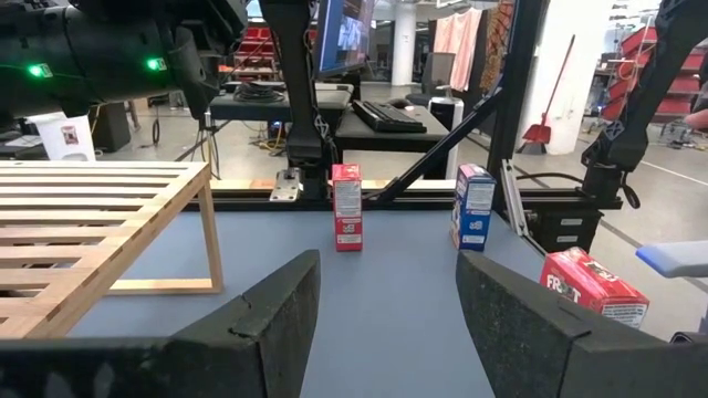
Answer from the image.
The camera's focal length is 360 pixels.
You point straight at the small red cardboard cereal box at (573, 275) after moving 17.3 centimeters right and 10.6 centimeters down.
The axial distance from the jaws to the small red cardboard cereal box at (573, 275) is 16.7 centimeters.
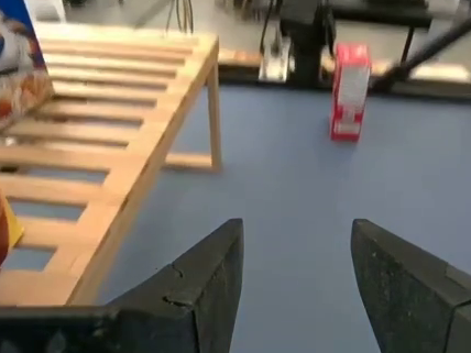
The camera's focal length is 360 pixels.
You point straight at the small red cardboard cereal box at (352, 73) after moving 10.1 centimeters right and 1.8 centimeters up.
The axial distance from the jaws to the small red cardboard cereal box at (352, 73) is 38.5 centimeters.
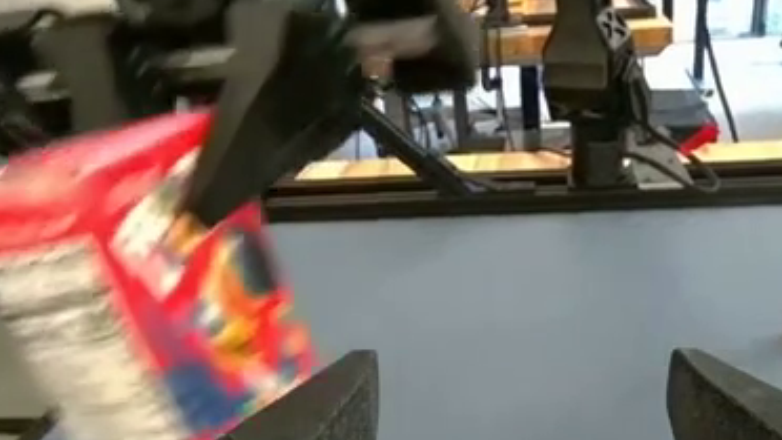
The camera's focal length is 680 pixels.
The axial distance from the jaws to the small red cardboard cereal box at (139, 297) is 7.1 centimeters.
